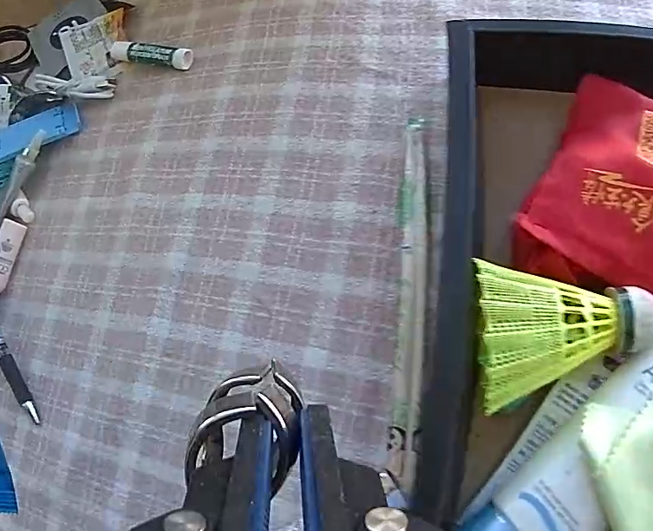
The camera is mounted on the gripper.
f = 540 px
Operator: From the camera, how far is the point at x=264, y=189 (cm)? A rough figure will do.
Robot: 30 cm.
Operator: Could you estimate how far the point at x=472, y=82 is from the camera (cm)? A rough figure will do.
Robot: 23 cm.
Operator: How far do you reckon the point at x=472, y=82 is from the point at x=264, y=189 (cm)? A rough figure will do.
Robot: 13 cm.
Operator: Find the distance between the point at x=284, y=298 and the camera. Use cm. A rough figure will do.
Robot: 28 cm.
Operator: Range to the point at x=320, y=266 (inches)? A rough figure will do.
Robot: 11 in.
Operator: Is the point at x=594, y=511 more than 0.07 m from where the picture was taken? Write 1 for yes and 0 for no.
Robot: 1
